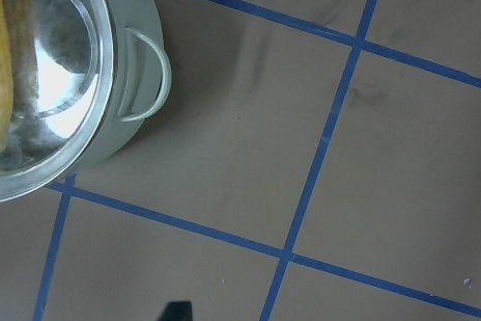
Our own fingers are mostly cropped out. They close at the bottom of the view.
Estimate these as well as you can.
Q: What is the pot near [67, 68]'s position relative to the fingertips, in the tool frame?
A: 0.223 m left, 0.088 m up, 0.283 m forward
